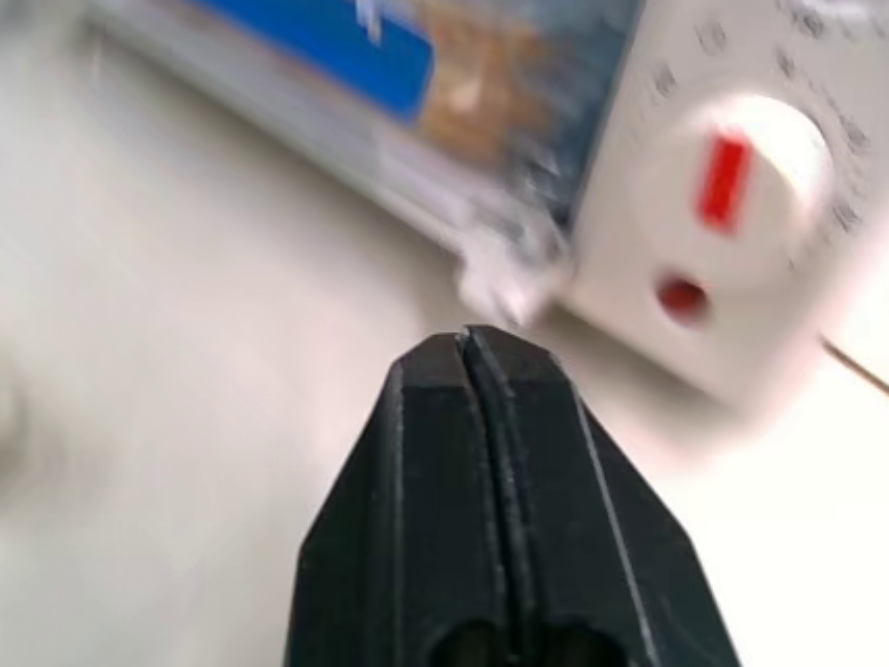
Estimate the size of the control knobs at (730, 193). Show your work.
Actual size: about 4.1 cm
Edges: (632, 193), (831, 193)
Apparent size = 831 - 632 = 199 px
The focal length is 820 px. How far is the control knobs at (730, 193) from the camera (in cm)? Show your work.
Distance from the camera = focal length * actual size / apparent size = 820 * 4.1 / 199 = 16.9 cm
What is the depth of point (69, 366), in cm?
21.1
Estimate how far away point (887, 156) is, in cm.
16.0
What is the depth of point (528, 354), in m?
0.082
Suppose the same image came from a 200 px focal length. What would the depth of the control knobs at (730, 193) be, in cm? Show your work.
Distance from the camera = focal length * actual size / apparent size = 200 * 4.1 / 199 = 4.1 cm
